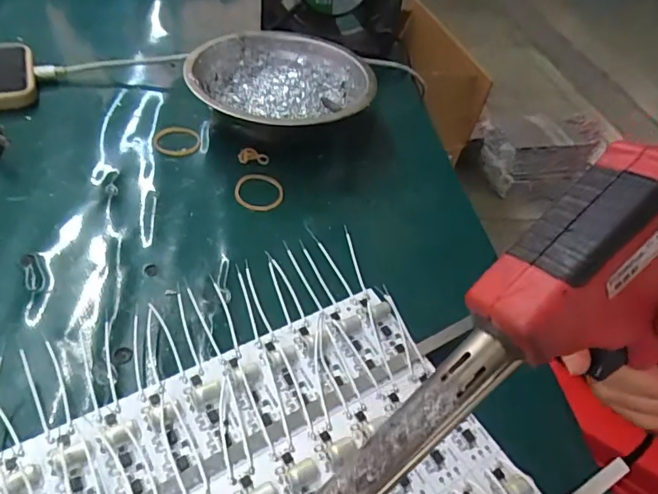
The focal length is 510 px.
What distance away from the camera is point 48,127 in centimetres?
34.5

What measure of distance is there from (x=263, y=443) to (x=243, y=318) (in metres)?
0.060

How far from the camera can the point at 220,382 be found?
21.6cm

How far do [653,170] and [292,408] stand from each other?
0.157 meters

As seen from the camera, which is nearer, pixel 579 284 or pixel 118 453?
pixel 579 284

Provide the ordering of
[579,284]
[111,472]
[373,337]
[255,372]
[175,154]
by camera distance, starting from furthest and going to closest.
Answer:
1. [175,154]
2. [373,337]
3. [255,372]
4. [111,472]
5. [579,284]

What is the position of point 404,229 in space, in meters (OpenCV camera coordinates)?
(0.045, -0.011, 0.313)

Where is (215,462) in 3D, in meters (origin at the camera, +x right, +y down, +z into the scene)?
(-0.044, 0.083, 0.195)

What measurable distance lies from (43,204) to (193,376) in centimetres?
15.1

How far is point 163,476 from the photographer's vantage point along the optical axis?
0.617ft

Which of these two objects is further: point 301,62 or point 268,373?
point 301,62

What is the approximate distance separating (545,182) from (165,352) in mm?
1473

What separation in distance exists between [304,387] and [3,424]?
0.120 m

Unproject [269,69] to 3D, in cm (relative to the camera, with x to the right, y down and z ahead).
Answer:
(-4.6, -13.5, 38.7)

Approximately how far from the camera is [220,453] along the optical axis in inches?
7.77

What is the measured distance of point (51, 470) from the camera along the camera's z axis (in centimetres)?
18.3

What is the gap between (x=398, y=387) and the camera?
0.230 meters

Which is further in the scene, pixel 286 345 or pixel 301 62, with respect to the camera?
pixel 301 62

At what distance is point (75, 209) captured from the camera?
0.936ft

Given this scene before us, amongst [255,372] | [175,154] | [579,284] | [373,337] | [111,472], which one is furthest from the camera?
[175,154]

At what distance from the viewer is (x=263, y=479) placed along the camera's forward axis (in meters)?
0.195

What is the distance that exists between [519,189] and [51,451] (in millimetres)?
1492

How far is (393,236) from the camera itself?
0.309 m
